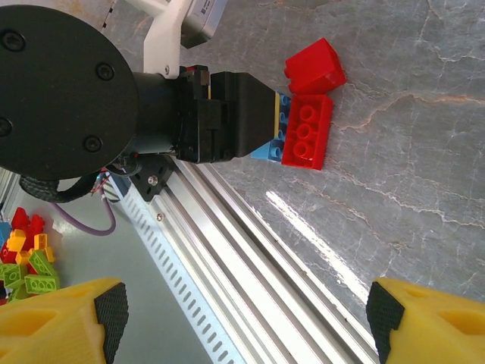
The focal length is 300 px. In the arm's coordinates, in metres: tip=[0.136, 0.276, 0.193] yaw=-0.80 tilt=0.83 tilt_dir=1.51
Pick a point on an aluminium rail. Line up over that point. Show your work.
Aluminium rail: at (250, 250)
Spot straight below the gripper: (380, 245)
Error right in the picture ≈ -0.129 m
Error up in the picture ≈ -0.012 m
Picture right, in the arm's axes = (cos(yaw), sin(yaw)) = (cos(-0.80), sin(-0.80)) = (0.697, -0.717)
Picture up, in the arm's axes = (-sin(yaw), cos(yaw)) = (0.717, 0.697)
Move = error right · picture right + error up · picture up = -0.129 · (0.697, -0.717) + (-0.012) · (0.717, 0.697) = (-0.099, 0.084) m
New position = tip + move = (0.136, 0.276) + (-0.099, 0.084) = (0.037, 0.360) m
Length of the move = √((-0.099)² + 0.084²) = 0.130 m
Lined up to begin with (within 0.02 m)? 0.130 ≥ 0.02, so no
